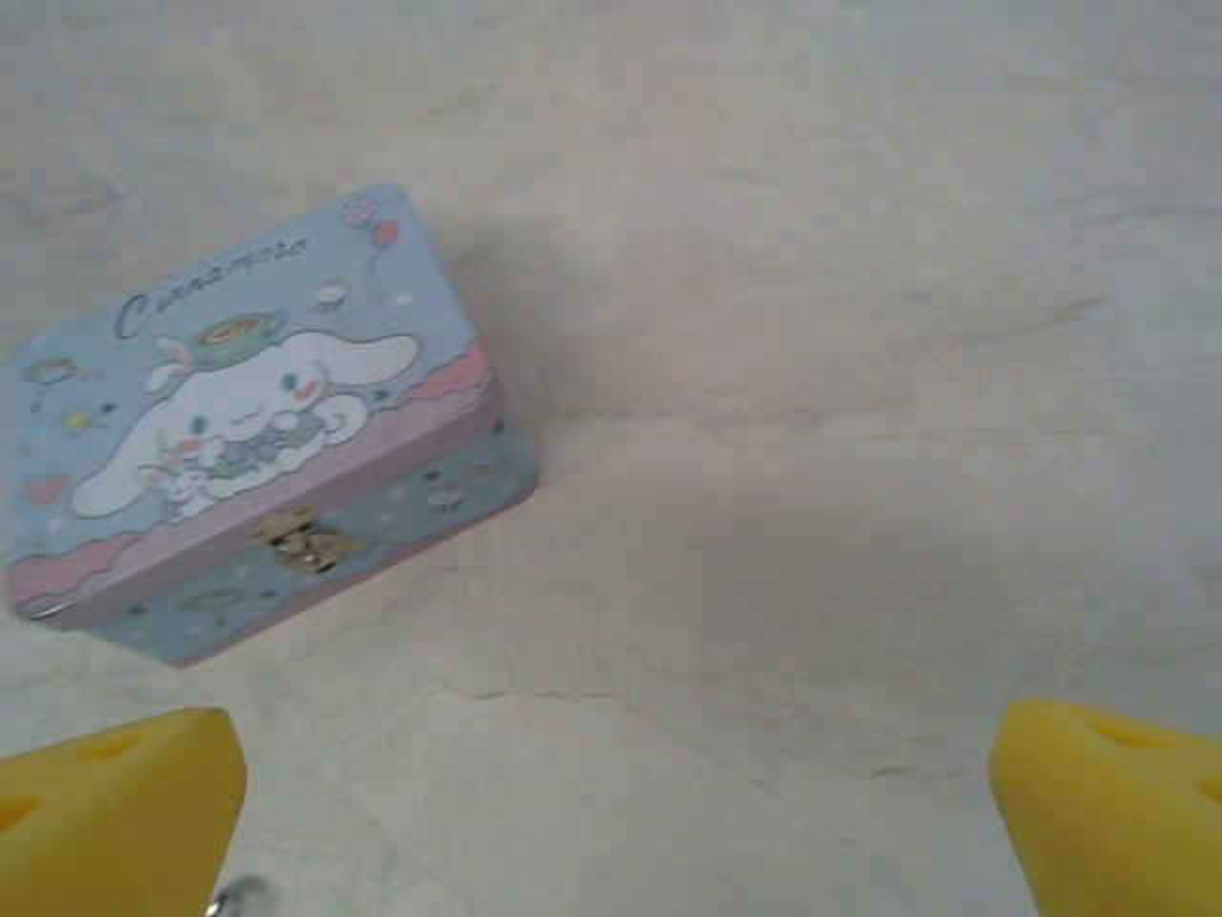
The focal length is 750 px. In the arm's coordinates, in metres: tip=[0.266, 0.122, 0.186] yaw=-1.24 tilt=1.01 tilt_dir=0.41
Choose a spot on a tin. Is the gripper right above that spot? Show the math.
Tin: at (251, 423)
Where the gripper would land: (680, 850)
Offset right in the image: about -0.138 m
Offset up in the image: about 0.128 m
Image right, in the arm's axes = (cos(yaw), sin(yaw)) = (cos(-1.24), sin(-1.24)) = (0.325, -0.946)
Image up, in the arm's axes = (-sin(yaw), cos(yaw)) = (0.946, 0.325)
Move = offset right * image right + offset up * image up = -0.138 * (0.325, -0.946) + 0.128 * (0.946, 0.325) = (0.076, 0.172) m
Target = tip + move = (0.266, 0.122) + (0.076, 0.172) = (0.342, 0.294) m
Distance to move = sqrt(0.076^2 + 0.172^2) = 0.188 m
Lined up (within 0.02 m)? 0.188 >= 0.02, so no
